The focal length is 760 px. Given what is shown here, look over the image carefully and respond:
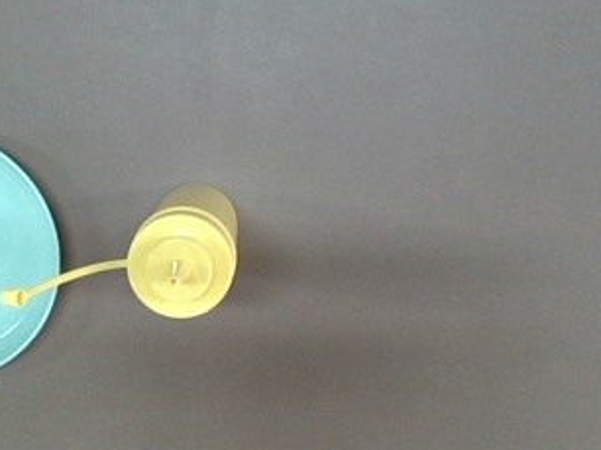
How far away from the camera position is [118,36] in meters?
0.569

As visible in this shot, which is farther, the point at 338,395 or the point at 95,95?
the point at 338,395

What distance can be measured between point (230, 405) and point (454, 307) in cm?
19.7

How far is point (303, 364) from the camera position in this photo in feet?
2.022

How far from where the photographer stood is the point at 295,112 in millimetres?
585

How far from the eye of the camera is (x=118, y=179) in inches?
23.06

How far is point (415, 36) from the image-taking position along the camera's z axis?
0.581 m

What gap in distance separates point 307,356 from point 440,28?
0.275 metres

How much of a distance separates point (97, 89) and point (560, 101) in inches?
13.98

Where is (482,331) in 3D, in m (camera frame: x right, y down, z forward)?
(0.144, 0.084, 0.619)

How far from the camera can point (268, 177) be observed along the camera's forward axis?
59.1 cm

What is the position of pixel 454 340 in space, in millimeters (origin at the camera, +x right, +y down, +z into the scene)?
(122, 92, 619)

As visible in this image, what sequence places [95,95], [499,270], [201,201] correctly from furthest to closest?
[499,270] > [95,95] > [201,201]

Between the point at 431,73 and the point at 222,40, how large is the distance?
160 millimetres

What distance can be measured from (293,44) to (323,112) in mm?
57

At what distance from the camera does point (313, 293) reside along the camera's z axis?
23.91 inches

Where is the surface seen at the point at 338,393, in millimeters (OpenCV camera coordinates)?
(30, 137, 621)

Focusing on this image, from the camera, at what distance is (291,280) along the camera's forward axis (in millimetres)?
605

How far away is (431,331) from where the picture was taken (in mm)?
617

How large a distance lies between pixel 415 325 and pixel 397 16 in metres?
0.241

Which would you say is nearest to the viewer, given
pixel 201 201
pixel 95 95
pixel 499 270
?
pixel 201 201

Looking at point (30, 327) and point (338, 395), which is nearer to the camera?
point (30, 327)

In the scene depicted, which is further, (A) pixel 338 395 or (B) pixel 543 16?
(A) pixel 338 395
